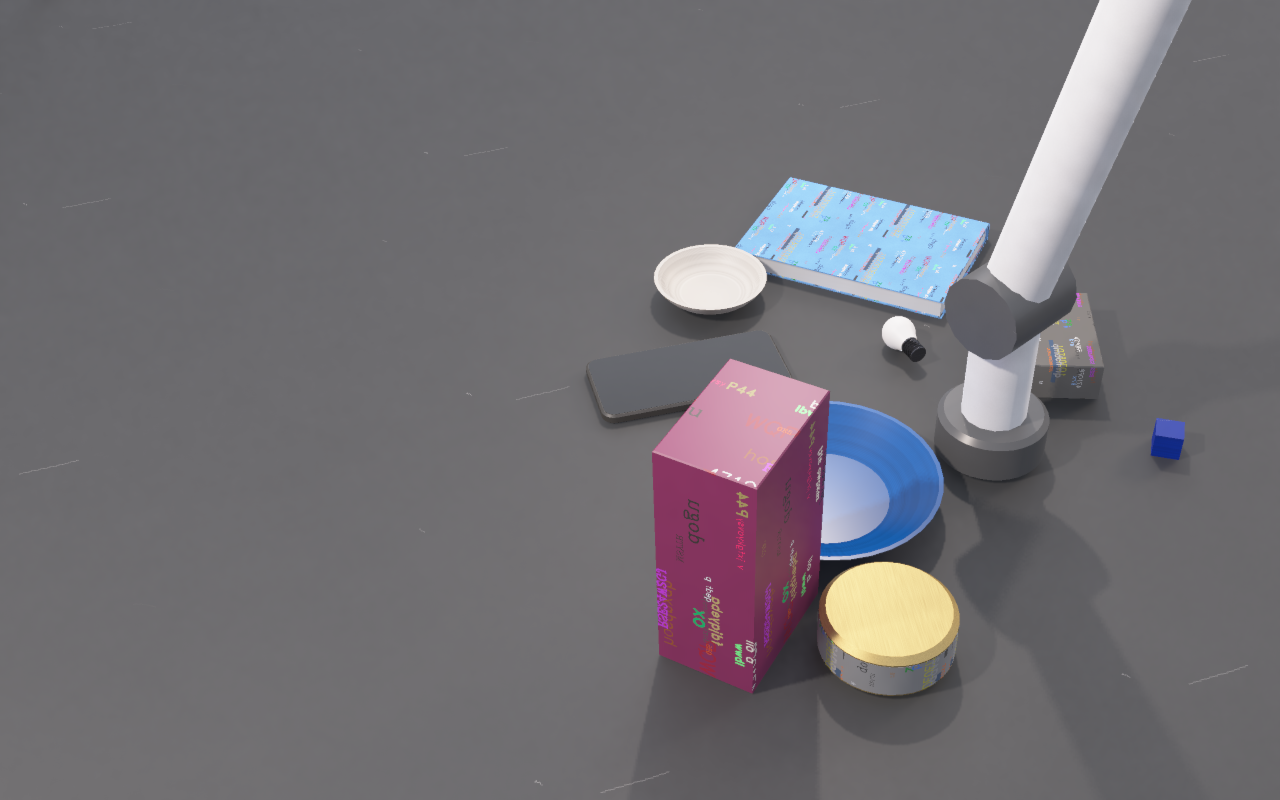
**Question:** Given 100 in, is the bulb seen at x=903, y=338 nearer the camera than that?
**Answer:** yes

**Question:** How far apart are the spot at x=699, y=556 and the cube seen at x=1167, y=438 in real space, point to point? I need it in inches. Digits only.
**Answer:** 15.3

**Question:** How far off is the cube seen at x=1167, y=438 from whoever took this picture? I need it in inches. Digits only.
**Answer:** 42.3

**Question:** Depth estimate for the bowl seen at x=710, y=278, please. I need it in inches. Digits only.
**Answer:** 49.7

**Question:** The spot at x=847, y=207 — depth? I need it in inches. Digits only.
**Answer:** 51.8

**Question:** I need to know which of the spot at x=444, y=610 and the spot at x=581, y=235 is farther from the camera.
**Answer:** spot at x=581, y=235

